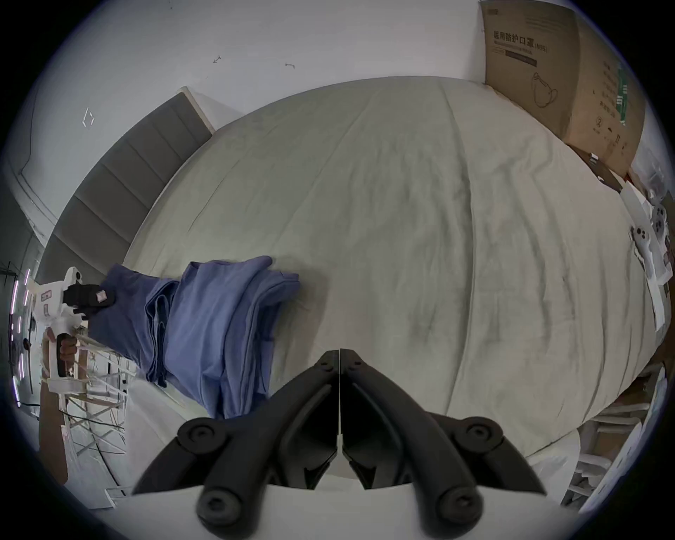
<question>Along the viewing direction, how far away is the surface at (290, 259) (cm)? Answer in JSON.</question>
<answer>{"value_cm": 22.9}</answer>
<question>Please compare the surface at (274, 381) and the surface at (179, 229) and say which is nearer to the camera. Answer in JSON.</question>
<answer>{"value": "surface at (274, 381)"}</answer>
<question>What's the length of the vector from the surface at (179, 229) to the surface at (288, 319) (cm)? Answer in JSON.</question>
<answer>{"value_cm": 38.4}</answer>
